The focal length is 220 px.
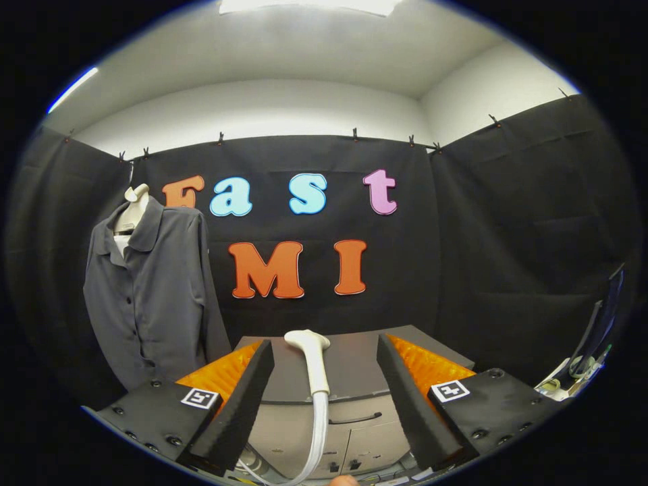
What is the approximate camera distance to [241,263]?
1.024 m

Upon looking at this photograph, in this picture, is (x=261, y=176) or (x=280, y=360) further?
(x=261, y=176)

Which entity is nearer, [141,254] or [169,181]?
[141,254]

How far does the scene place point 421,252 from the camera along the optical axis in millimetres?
1151

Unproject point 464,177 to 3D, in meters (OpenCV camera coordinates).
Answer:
(0.782, -0.420, 0.975)

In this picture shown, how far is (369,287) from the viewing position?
110.7 centimetres

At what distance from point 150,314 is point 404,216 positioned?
1234 millimetres

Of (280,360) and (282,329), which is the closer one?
(280,360)

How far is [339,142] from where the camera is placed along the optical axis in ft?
3.813

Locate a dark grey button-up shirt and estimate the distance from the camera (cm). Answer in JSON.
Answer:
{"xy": [155, 297], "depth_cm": 35.8}

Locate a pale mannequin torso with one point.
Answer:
(133,202)

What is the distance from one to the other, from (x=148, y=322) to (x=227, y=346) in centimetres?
20.8

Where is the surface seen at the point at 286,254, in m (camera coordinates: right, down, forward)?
(-0.184, 0.063, 1.061)

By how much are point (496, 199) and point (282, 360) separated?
1144 mm

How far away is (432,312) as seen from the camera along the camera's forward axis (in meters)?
1.135

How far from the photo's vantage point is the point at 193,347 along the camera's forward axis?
343mm

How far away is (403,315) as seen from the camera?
1115 millimetres

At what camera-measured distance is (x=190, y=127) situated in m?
1.098

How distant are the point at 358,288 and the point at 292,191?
0.674 m
